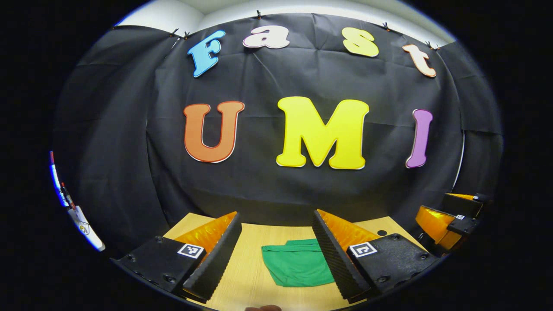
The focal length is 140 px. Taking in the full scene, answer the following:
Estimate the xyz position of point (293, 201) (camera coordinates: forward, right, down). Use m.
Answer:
(0.401, 0.056, 0.154)

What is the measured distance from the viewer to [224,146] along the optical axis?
1.267ft

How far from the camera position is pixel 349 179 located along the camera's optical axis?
385mm

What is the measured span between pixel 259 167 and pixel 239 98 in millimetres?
238

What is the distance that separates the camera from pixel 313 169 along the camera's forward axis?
381 mm

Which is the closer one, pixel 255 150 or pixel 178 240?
pixel 178 240

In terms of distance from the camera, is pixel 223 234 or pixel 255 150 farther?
pixel 255 150

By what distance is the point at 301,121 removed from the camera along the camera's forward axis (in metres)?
0.357

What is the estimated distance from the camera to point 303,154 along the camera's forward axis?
1.225 ft

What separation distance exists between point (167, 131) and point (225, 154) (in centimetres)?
26.4

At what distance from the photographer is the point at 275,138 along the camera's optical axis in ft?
1.232

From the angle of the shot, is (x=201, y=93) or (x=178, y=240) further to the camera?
(x=201, y=93)

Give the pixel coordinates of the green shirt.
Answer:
(298, 263)

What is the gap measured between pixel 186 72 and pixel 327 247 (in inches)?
24.96

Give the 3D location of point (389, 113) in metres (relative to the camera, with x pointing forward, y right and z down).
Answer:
(0.328, 0.385, -0.169)

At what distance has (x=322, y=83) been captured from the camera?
0.334 metres

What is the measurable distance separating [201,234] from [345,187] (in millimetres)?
417

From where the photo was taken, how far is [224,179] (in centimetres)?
40.0
